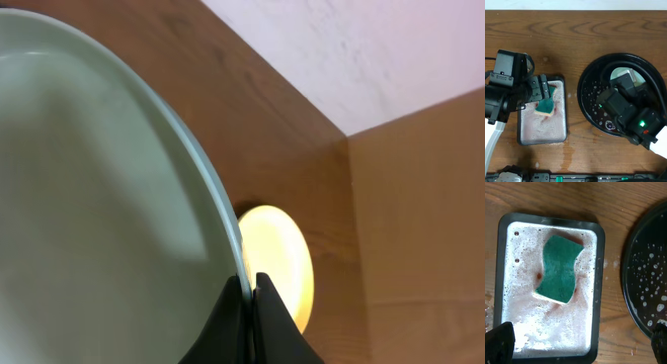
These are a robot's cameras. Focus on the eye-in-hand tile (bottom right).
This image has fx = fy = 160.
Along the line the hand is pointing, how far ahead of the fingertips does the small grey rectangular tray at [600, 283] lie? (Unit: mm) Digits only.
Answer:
223
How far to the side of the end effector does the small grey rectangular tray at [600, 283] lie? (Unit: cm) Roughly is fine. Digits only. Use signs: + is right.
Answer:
4
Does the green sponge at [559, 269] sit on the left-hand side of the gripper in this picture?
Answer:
yep
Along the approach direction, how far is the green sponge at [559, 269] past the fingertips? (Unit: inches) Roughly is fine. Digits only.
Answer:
8
